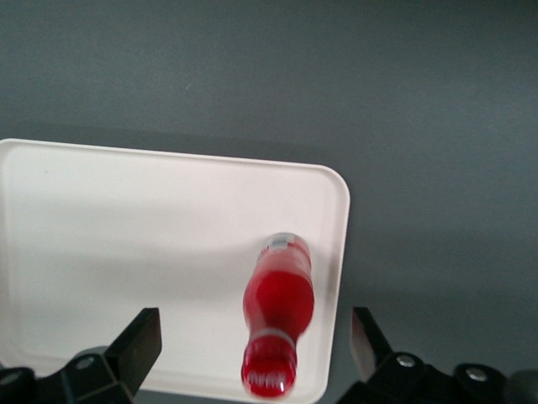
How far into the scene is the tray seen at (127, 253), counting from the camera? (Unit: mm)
It's roughly 349 mm from the lens.
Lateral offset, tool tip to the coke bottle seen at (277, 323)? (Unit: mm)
I'd say 13 mm to the right.
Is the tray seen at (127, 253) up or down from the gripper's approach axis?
Move down.
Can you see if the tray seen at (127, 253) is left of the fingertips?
Yes.
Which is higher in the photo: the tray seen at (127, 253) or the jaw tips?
In the photo, the tray seen at (127, 253) appears higher than the jaw tips.
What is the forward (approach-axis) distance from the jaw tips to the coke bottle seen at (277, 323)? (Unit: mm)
39 mm ahead.
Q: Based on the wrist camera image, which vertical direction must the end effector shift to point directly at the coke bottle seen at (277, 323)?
That's a move down.
